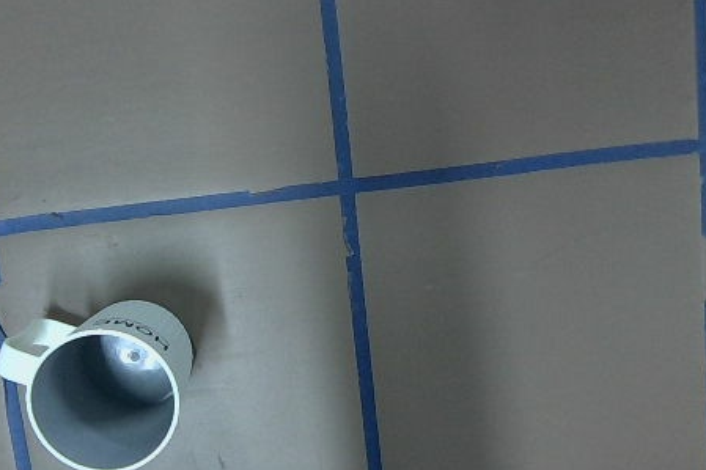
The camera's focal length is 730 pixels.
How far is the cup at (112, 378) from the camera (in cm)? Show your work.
Physical span ~ 11.2 cm
Opposite edges: (33, 427), (187, 333)
Span in the image = sqrt((187 - 33)**2 + (427 - 333)**2) = 180 px
Distance = focal length * physical span / span in the image = 730 * 11.2 / 180 = 45.4 cm
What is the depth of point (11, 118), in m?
0.47
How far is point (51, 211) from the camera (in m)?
0.48
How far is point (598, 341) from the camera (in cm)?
49.7
